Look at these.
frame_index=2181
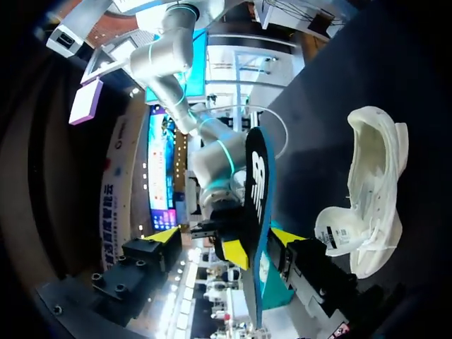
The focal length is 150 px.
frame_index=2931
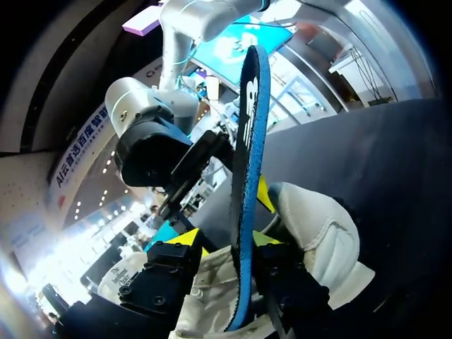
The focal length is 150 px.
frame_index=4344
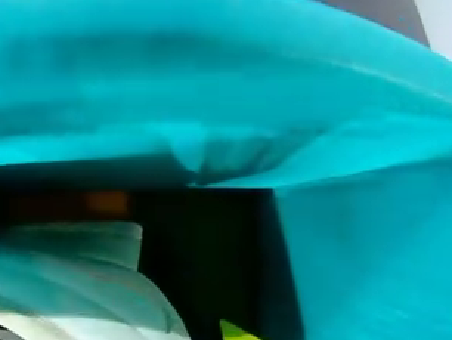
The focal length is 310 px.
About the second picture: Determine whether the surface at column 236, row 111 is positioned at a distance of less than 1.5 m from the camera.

No

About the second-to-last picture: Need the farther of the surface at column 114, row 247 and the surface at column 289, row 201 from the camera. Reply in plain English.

Farther: the surface at column 114, row 247

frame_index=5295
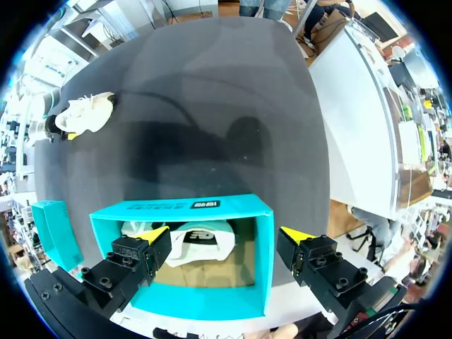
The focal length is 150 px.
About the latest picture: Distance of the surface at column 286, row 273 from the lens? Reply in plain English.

Maybe 0.37 m.

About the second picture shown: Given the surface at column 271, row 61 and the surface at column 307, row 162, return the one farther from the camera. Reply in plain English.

I'd go with the surface at column 271, row 61.

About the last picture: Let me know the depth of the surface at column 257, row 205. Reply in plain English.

0.25 m or so.

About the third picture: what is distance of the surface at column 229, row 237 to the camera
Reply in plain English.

The camera is 0.16 m from the surface at column 229, row 237.

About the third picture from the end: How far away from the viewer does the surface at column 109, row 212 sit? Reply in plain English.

The camera is 4.93 m from the surface at column 109, row 212.

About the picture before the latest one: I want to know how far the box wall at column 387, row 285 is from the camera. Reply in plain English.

0.08 m, roughly.

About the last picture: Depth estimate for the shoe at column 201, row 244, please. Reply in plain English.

I'd estimate 0.31 m.

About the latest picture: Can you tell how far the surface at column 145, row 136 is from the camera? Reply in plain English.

I'd say 0.35 m.

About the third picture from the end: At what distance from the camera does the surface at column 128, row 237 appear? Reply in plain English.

Depth: 4.47 m.

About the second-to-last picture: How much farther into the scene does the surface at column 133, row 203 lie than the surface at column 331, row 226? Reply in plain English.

The gap is 0.04 m.

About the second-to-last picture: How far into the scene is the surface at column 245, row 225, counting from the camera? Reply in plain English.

Maybe 0.17 m.

